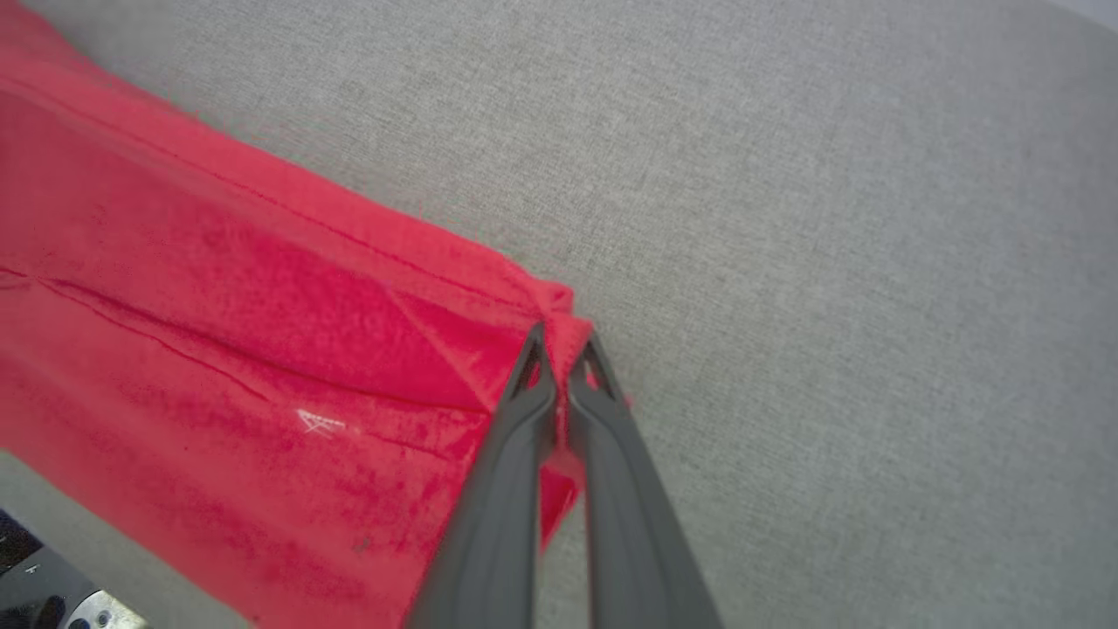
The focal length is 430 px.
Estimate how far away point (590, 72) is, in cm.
19.1
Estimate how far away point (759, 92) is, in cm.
19.1
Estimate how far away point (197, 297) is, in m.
0.170
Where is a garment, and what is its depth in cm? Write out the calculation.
Position in the image: (262, 335)
Edges: (111, 523), (295, 167)
Span in pixels = sqrt((295 - 111)^2 + (523 - 167)^2) = 401 px
True span ≈ 16.1 cm
Depth = focal length * true span / span in pixels = 430 * 16.1 / 401 = 17.3 cm
